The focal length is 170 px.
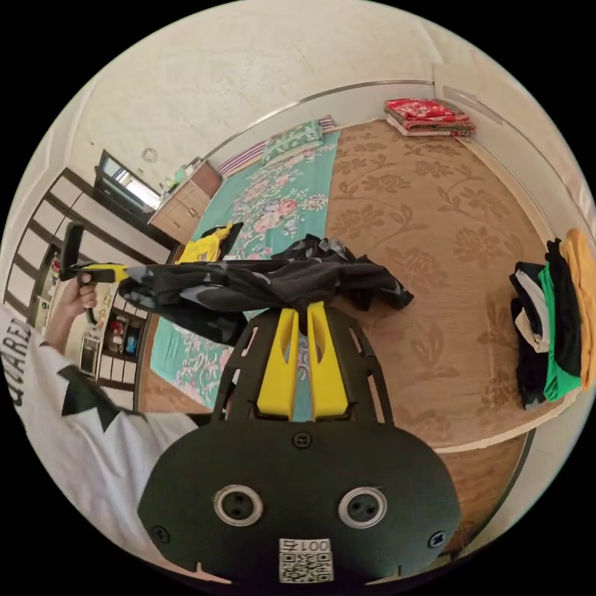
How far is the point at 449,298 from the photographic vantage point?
343mm

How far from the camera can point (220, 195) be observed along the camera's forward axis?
49.47 inches

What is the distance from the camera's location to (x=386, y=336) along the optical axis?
1.276 ft

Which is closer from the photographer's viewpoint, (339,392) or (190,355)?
(339,392)

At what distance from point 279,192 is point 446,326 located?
0.945m

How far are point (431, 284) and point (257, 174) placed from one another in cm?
135.5

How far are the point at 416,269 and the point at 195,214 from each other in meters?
1.994

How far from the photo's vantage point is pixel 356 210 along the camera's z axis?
0.567 meters

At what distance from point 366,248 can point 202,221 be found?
1292mm

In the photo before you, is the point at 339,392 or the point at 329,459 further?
the point at 339,392

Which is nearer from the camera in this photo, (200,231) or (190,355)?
(190,355)

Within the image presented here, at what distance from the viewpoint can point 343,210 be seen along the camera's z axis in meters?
0.594

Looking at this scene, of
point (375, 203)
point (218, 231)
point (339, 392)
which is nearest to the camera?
point (339, 392)

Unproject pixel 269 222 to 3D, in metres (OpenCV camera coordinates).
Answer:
(-0.139, -0.370, 0.746)

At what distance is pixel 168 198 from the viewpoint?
1297 millimetres

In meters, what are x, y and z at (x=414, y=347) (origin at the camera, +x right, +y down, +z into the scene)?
(0.269, 0.103, 0.350)

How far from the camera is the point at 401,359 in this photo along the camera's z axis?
35.4cm

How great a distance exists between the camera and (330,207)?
0.624m

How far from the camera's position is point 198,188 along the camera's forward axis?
1.220m

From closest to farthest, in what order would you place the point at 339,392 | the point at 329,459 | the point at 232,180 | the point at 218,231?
the point at 329,459 < the point at 339,392 < the point at 218,231 < the point at 232,180

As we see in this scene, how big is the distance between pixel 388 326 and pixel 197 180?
1.815 m

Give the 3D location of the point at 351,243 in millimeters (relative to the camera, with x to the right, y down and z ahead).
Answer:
(167, -190, 525)

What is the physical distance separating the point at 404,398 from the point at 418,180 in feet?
2.448
